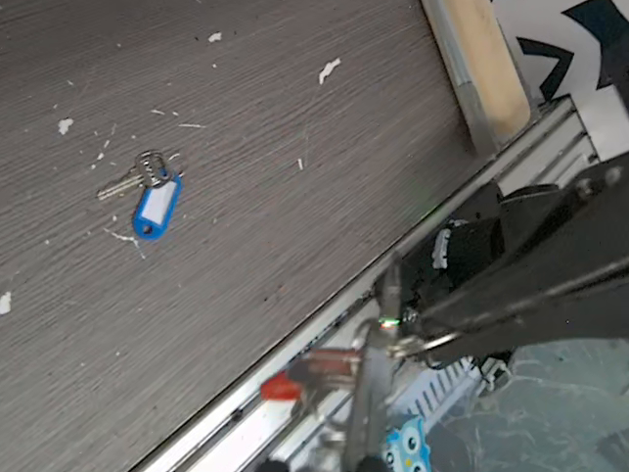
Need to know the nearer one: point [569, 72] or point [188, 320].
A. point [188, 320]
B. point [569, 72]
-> A.
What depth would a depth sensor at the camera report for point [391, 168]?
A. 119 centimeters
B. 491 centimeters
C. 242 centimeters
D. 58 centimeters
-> D.
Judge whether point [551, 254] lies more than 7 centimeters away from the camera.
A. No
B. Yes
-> B.
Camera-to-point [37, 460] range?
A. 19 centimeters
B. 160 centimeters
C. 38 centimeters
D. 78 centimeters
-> C.
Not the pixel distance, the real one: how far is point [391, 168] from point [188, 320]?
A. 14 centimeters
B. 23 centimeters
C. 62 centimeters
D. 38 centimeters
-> B.
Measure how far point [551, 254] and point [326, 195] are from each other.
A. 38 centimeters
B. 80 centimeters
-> A.
